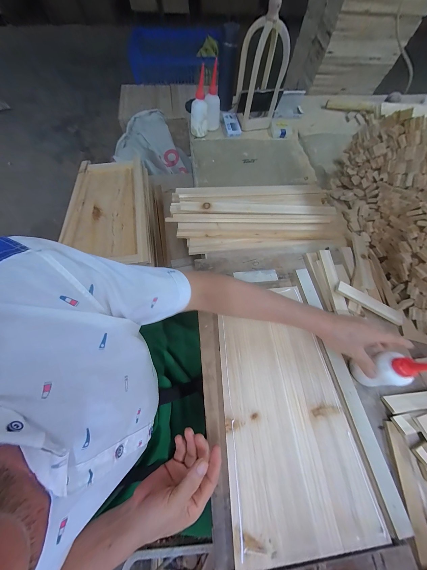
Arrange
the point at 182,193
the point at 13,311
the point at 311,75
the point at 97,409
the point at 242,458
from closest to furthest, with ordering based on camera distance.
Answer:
1. the point at 13,311
2. the point at 97,409
3. the point at 242,458
4. the point at 182,193
5. the point at 311,75

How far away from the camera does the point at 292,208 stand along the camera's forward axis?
564 mm

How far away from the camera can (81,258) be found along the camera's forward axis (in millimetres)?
196

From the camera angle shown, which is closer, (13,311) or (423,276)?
(13,311)

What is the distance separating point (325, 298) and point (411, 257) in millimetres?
211

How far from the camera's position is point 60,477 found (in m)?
0.161

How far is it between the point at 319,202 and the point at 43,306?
67.7cm

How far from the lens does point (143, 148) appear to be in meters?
1.125

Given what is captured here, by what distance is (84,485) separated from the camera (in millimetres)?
185

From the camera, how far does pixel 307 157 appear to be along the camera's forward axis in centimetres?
71.2

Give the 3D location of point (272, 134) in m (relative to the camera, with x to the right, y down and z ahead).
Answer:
(0.229, -0.587, 0.761)

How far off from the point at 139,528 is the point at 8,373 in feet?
0.862

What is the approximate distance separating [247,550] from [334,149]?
1.057 metres

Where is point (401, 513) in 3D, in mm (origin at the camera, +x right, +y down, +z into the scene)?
(294, 358, 307)

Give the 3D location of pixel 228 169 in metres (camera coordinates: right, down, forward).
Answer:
(0.052, -0.398, 0.675)

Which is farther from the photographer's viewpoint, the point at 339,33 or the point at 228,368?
the point at 339,33

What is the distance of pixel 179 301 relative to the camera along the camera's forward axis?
276mm

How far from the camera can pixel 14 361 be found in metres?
0.149

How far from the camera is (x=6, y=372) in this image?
146 mm

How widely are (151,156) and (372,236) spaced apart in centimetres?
107.0

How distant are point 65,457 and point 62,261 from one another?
0.544 ft

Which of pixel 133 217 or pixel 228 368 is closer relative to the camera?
pixel 228 368

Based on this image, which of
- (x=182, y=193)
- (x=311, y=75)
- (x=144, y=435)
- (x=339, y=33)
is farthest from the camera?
(x=311, y=75)
